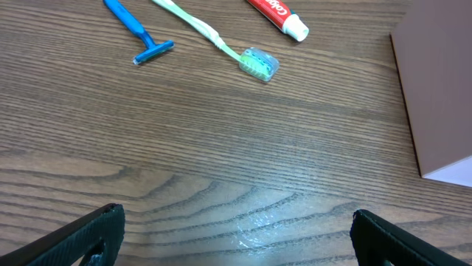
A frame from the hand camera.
Measured at the fingertips, my distance to the toothbrush @ 258,63 is 16.9 centimeters.
From the hand's current position, the blue razor @ 155,49 is to the left.
In the wrist camera frame, the gripper points at the blue razor @ 155,49 by going up.
The toothpaste tube @ 287,23 lies to the gripper's right.
For the fingertips to be even with the blue razor @ 155,49, the arm must advance 17.0 centimeters.
